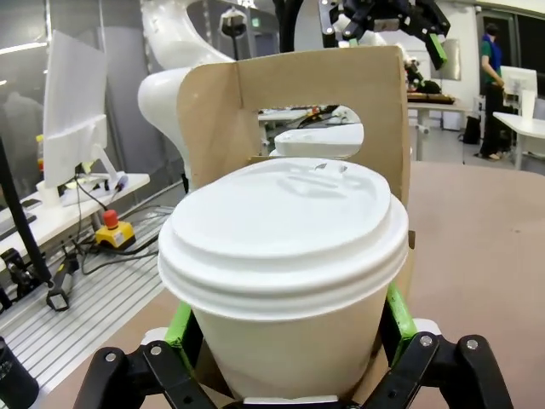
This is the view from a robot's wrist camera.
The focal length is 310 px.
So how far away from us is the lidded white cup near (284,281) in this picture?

2.5 inches

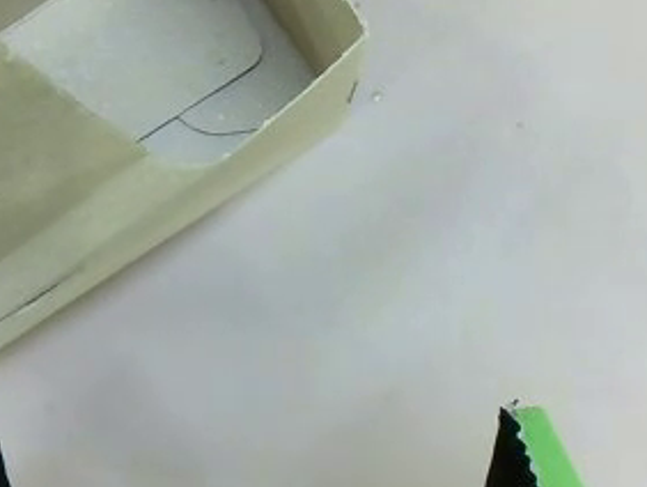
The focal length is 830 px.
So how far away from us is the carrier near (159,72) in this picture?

9.5 inches

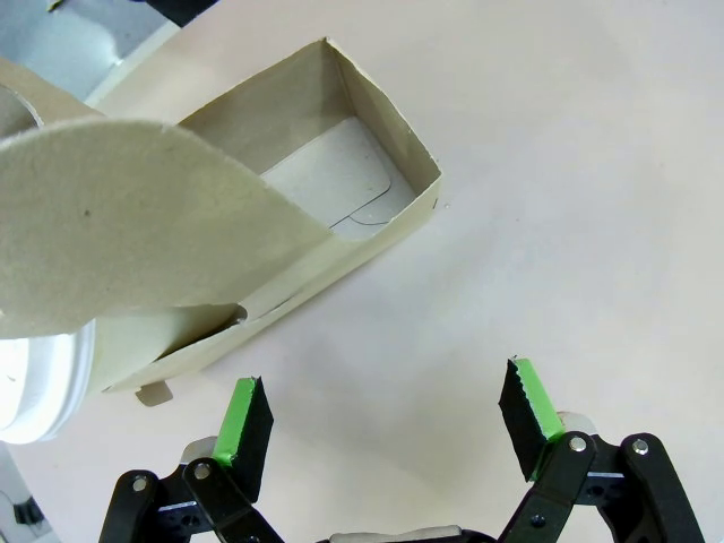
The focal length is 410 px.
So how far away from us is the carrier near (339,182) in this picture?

9.7 inches

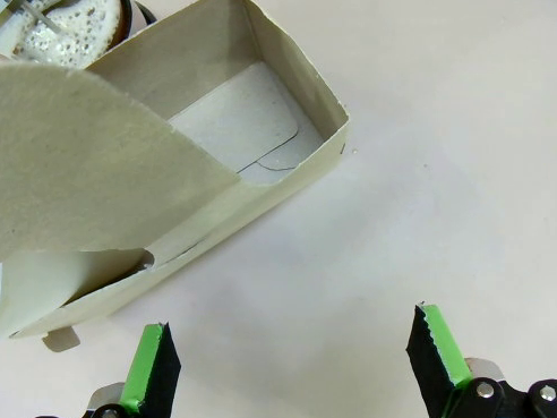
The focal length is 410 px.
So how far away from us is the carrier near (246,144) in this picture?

9.7 inches

